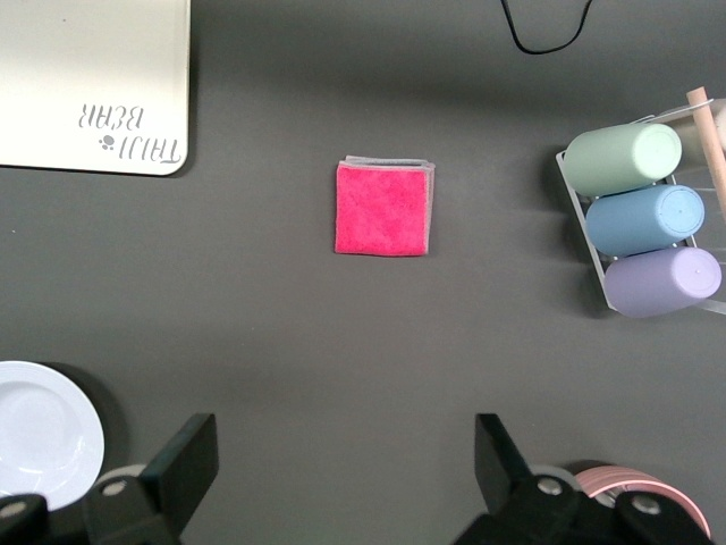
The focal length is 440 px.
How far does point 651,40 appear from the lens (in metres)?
0.55

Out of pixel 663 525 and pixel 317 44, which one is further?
pixel 317 44

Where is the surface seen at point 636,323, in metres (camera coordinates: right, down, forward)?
(0.369, 0.067, 0.595)

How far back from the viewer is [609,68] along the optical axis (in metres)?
0.56

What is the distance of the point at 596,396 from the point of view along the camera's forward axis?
605 millimetres

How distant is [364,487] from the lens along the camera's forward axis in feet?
2.03

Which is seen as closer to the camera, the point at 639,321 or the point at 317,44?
the point at 317,44

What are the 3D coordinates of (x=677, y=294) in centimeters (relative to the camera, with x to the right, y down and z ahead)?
(31.3, 2.1, 43.8)

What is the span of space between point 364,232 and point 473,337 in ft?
0.68

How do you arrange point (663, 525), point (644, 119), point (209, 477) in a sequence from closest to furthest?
point (663, 525), point (209, 477), point (644, 119)

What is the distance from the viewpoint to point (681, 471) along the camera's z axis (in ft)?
2.02

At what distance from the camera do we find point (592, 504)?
0.347 ft

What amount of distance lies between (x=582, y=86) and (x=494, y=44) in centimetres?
12.6

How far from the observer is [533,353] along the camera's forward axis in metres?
0.60

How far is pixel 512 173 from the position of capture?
571 mm

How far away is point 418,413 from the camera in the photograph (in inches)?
23.94

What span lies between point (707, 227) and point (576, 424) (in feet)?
1.03

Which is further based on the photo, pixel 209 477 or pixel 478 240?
pixel 478 240

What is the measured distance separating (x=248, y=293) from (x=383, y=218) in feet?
0.68

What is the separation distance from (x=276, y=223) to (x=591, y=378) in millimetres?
479

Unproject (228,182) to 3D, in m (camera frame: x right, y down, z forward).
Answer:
(-0.181, -0.120, 0.573)

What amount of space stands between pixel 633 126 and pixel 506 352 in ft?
1.02

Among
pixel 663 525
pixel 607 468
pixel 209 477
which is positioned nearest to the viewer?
pixel 663 525
